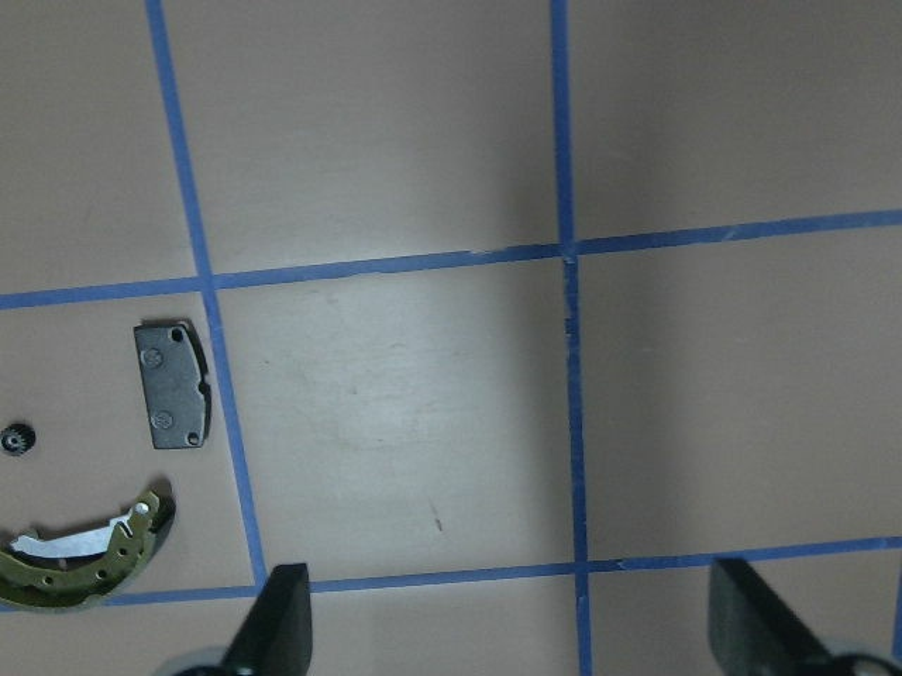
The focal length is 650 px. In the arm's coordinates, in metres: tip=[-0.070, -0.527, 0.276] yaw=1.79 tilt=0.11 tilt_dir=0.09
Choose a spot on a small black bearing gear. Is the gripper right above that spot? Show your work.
Small black bearing gear: at (17, 437)
Going straight down, the gripper lands at: (481, 329)
Error right in the image ≈ -0.327 m
Error up in the image ≈ -0.071 m
Image right, in the arm's axes = (cos(yaw), sin(yaw)) = (cos(1.79), sin(1.79)) = (-0.217, 0.976)
Image up, in the arm's axes = (-sin(yaw), cos(yaw)) = (-0.976, -0.217)
Move = error right × image right + error up × image up = -0.327 × (-0.217, 0.976) + (-0.071) × (-0.976, -0.217) = (0.140, -0.304) m
New position = tip + move = (-0.070, -0.527) + (0.140, -0.304) = (0.070, -0.831) m
Distance to move = √(0.140² + (-0.304)²) = 0.335 m
Lined up (within 0.02 m)? 0.335 ≥ 0.02, so no
